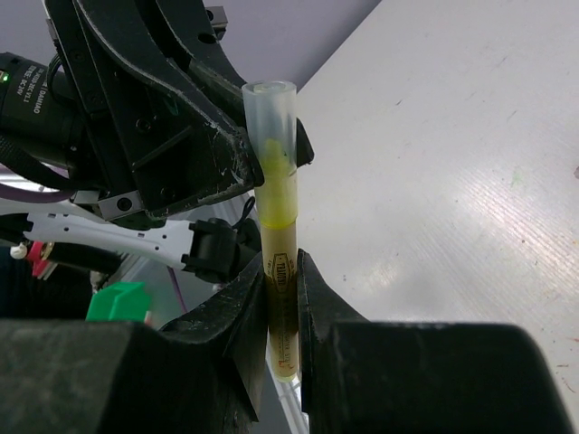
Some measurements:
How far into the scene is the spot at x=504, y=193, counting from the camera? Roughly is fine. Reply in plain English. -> Along the camera's viewing axis, the spot at x=504, y=193 is 41 cm out.
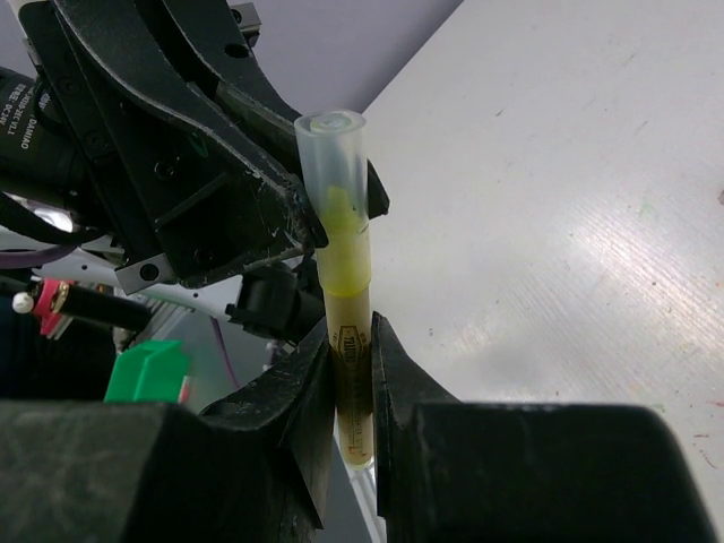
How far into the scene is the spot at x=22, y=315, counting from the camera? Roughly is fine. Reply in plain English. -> Along the camera's viewing axis, the spot at x=22, y=315 is 134 cm out.
